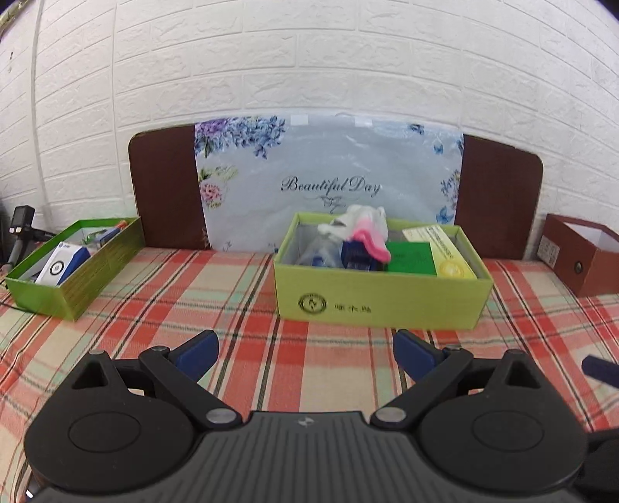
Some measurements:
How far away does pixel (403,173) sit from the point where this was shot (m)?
approx. 0.458 meters
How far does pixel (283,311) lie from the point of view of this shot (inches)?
approx. 14.6 inches
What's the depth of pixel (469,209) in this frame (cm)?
approx. 47.7 centimeters
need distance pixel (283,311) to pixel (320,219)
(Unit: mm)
approx. 168 millimeters
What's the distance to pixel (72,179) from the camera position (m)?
approx. 0.522 meters
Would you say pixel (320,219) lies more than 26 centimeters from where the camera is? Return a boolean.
true
